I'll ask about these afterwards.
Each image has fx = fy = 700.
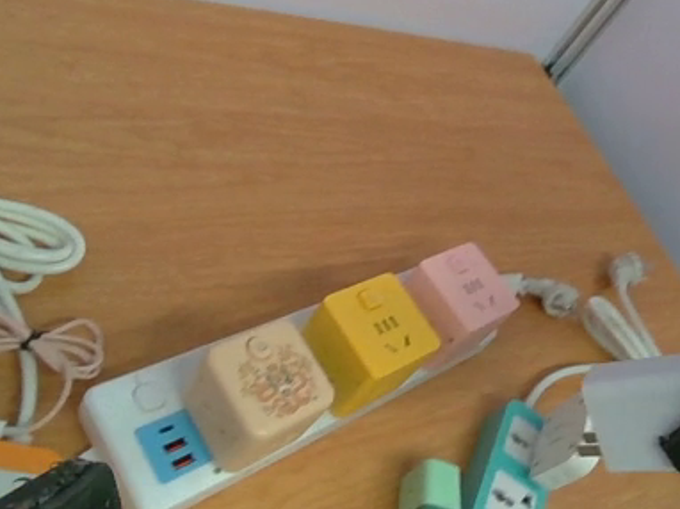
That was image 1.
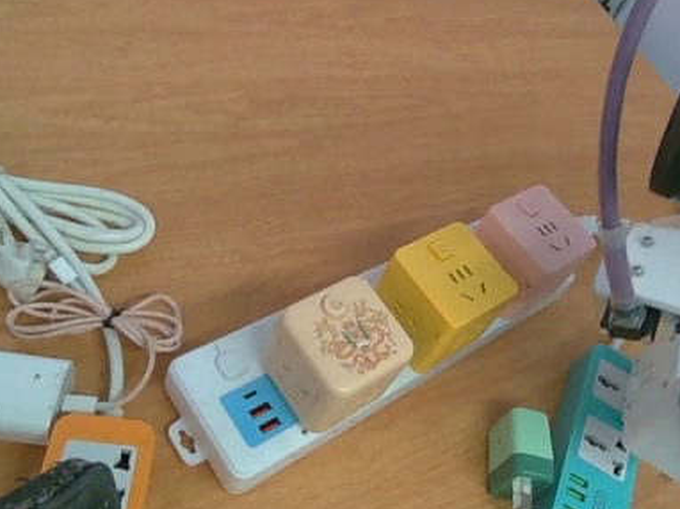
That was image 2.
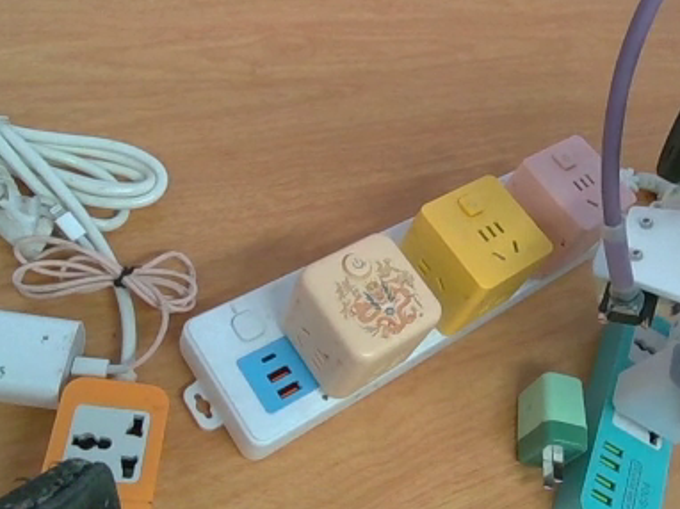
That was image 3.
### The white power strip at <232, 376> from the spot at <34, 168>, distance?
0.164 m

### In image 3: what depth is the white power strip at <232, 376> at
0.359 m

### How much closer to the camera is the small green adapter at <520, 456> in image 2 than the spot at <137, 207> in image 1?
0.107 m

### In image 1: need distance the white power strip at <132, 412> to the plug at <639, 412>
0.262 m

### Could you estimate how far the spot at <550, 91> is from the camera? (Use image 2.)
0.711 m

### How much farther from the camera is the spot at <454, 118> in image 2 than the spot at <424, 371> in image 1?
0.147 m

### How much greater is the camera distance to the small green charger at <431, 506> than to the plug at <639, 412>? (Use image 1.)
0.105 m

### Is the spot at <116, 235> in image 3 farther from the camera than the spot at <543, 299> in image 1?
No

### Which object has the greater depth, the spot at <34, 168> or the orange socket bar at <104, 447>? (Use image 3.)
The spot at <34, 168>

